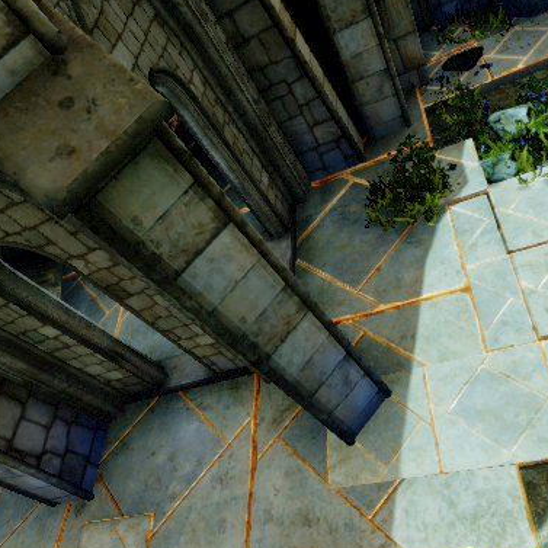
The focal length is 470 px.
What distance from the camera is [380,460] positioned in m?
4.42

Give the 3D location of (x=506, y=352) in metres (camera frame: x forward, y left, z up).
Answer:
(4.42, -2.35, -0.80)

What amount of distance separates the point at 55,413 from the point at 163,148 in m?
4.50

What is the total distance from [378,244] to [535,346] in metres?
2.42

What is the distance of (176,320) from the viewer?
16.7ft

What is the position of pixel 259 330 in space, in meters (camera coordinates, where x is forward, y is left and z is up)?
(3.60, 0.10, -0.45)

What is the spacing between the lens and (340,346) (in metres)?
4.16

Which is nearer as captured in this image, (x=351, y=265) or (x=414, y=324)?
(x=414, y=324)

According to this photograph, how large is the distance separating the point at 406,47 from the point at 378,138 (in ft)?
4.73

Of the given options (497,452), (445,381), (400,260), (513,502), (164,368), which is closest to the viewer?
(513,502)

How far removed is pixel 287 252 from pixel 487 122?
11.2ft

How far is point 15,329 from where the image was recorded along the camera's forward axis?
536 cm

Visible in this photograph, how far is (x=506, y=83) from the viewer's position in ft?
23.2

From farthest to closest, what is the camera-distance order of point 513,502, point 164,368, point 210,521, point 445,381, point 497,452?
point 164,368
point 210,521
point 445,381
point 497,452
point 513,502

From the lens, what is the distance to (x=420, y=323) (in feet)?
16.8

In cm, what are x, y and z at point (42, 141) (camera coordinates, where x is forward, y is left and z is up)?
(254, 115, 65)

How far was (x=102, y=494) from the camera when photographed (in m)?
5.93

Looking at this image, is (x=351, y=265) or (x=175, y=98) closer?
(x=175, y=98)

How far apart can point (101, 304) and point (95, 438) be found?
2793mm

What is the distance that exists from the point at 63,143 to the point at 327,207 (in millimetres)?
4942

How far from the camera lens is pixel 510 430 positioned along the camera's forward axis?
156 inches

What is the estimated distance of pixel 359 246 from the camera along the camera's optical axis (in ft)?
20.6

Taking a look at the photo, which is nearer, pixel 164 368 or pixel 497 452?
pixel 497 452
